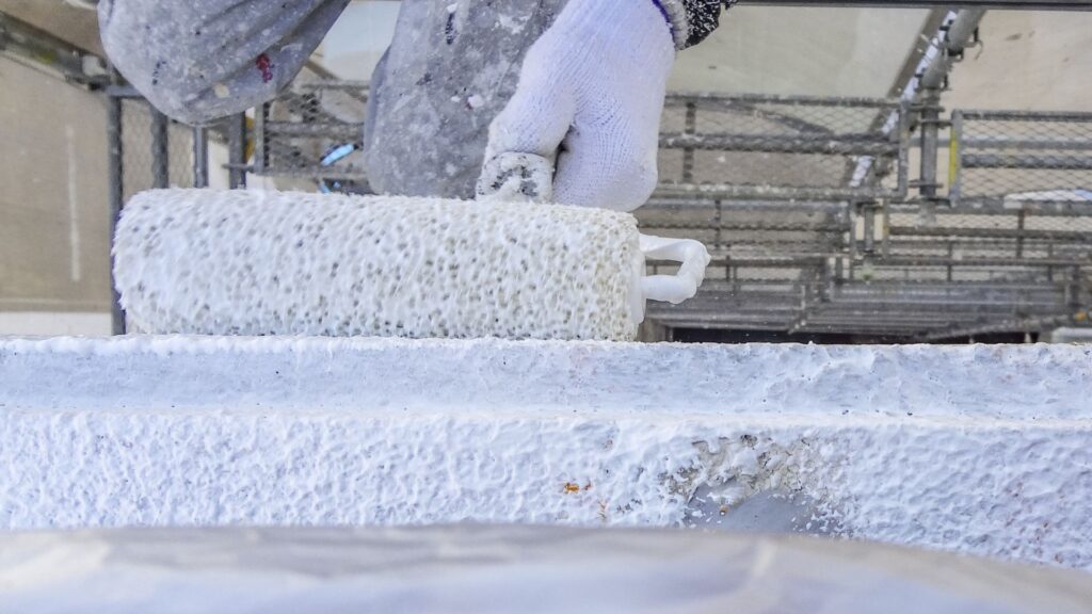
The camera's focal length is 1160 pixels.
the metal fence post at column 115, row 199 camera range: 2.6 meters
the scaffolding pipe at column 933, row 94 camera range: 3.1 meters
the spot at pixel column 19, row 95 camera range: 2.9 meters
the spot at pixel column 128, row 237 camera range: 1.4 meters
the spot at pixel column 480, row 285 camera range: 1.4 meters
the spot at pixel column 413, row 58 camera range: 1.9 meters
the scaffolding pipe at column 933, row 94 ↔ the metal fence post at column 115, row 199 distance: 2.1 meters
